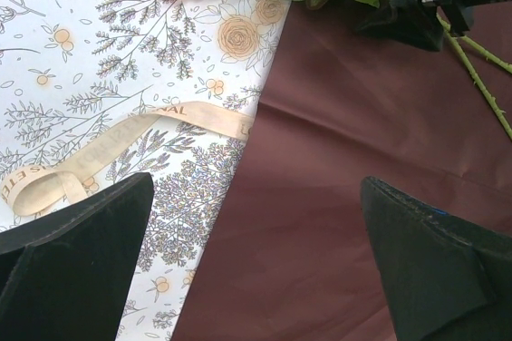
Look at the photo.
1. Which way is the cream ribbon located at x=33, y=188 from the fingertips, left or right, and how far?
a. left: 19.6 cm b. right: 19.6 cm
a
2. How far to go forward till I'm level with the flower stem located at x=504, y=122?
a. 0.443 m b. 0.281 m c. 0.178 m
c
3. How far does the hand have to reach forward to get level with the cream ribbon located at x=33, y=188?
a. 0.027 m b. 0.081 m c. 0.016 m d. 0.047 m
b
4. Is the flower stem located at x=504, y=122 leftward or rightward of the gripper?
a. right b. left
a
